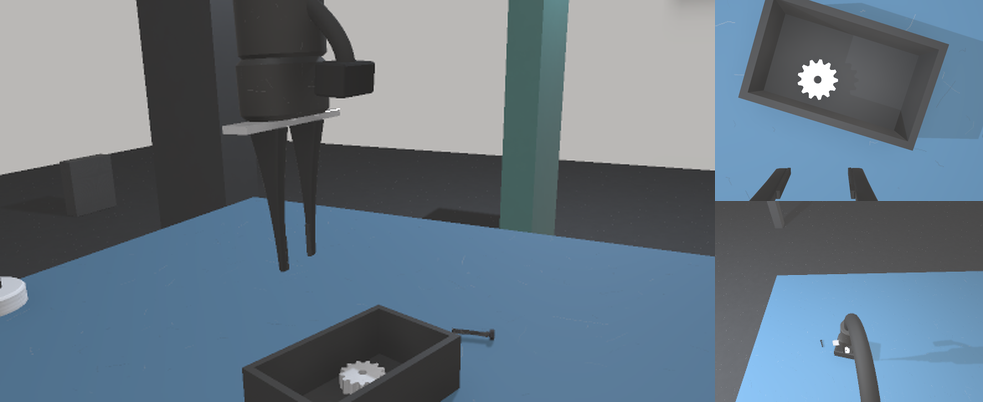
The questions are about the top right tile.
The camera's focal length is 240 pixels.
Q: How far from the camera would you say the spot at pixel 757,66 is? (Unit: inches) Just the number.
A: 7.7
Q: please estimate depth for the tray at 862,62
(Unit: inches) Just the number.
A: 9.4
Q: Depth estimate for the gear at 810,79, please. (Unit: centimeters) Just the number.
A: 22.5
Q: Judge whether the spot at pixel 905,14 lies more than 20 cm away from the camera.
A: Yes
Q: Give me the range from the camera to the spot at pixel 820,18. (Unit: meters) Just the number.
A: 0.209
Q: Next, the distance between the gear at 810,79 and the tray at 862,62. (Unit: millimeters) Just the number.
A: 56
